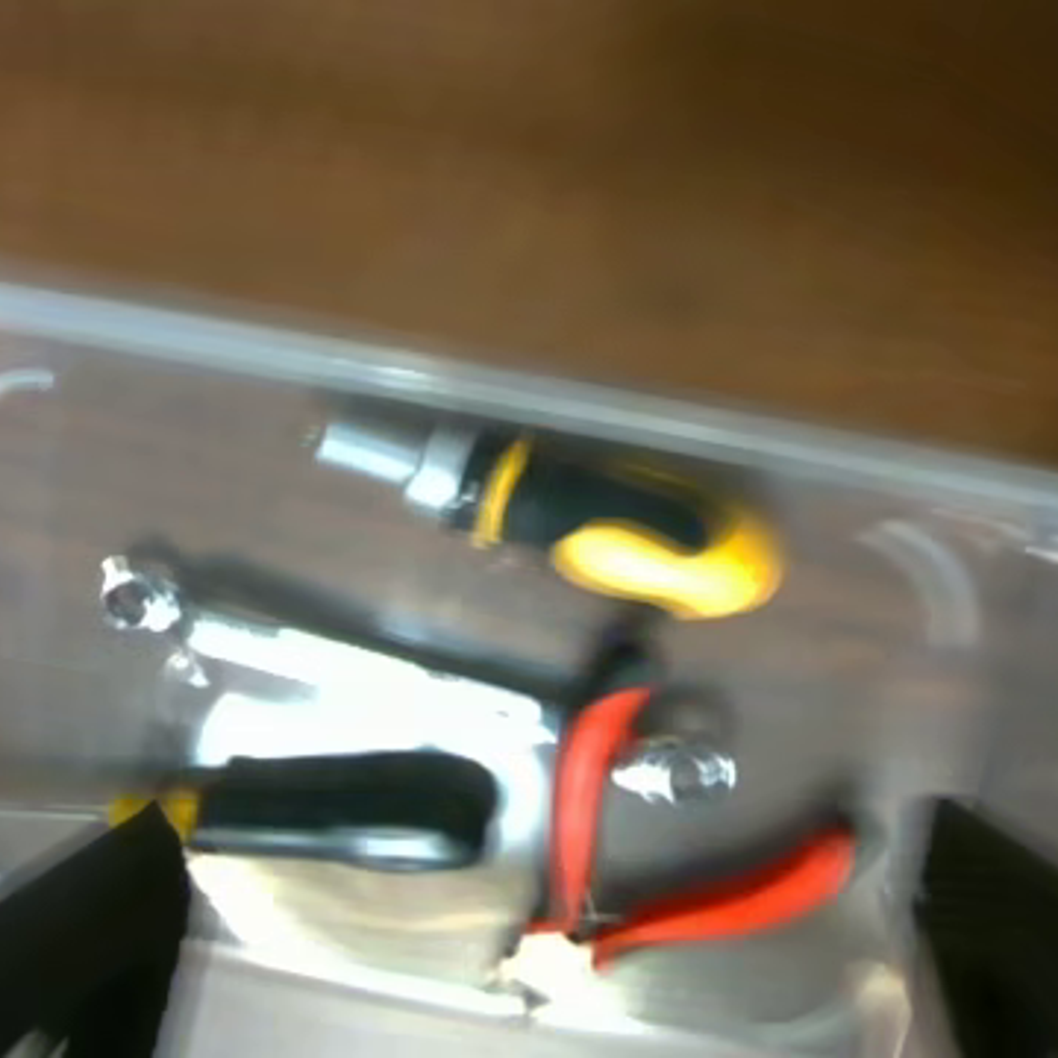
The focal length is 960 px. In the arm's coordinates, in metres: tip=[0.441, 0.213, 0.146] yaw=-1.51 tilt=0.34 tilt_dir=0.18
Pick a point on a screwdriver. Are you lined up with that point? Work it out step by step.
Screwdriver: at (650, 539)
Spot straight below the gripper: (576, 607)
Offset right in the image ≈ 0.017 m
Offset up in the image ≈ 0.021 m
Image right, in the arm's axes = (cos(yaw), sin(yaw)) = (cos(-1.51), sin(-1.51)) = (0.061, -0.998)
Image up, in the arm's axes = (-sin(yaw), cos(yaw)) = (0.998, 0.061)
Move = offset right × image right + offset up × image up = 0.017 × (0.061, -0.998) + 0.021 × (0.998, 0.061) = (0.022, -0.016) m
Target = tip + move = (0.441, 0.213) + (0.022, -0.016) = (0.463, 0.197) m
Length of the move = √(0.022² + (-0.016)²) = 0.027 m
Lined up (within 0.02 m)? 0.027 ≥ 0.02, so no
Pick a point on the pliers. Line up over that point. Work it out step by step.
Pliers: at (753, 900)
Spot straight below the gripper: (576, 607)
Offset right in the image ≈ 0.047 m
Offset up in the image ≈ -0.079 m
Image right, in the arm's axes = (cos(yaw), sin(yaw)) = (cos(-1.51), sin(-1.51)) = (0.061, -0.998)
Image up, in the arm's axes = (-sin(yaw), cos(yaw)) = (0.998, 0.061)
Move = offset right × image right + offset up × image up = 0.047 × (0.061, -0.998) + (-0.079) × (0.998, 0.061) = (-0.076, -0.052) m
Target = tip + move = (0.441, 0.213) + (-0.076, -0.052) = (0.365, 0.161) m
Length of the move = √((-0.076)² + (-0.052)²) = 0.092 m
Lined up already (within 0.02 m)? 0.092 ≥ 0.02, so no
